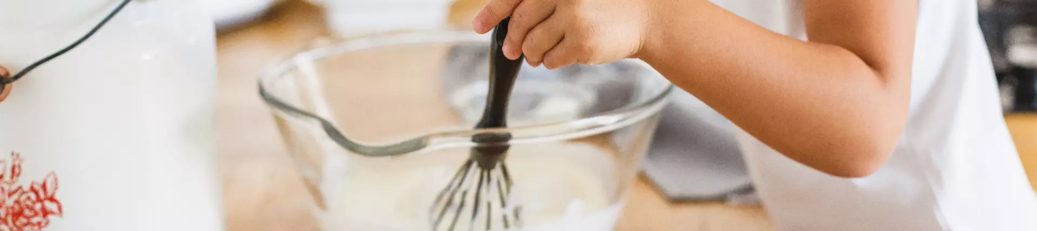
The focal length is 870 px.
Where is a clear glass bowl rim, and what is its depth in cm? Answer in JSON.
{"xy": [439, 138], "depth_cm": 45.4}
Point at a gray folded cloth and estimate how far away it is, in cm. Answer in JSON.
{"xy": [697, 155], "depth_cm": 69.5}
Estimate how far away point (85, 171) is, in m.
0.445
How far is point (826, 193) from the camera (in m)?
0.588
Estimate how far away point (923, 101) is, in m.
0.563
